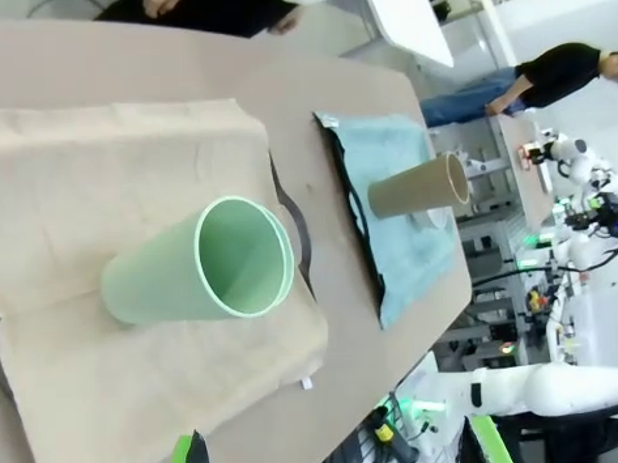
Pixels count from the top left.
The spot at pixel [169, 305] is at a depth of 33 centimeters.
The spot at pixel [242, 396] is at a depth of 48 centimeters.
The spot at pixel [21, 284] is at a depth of 34 centimeters.
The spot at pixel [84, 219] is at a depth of 40 centimeters.
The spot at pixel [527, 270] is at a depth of 213 centimeters.
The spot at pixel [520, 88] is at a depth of 221 centimeters.
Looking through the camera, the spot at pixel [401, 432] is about 102 centimeters away.
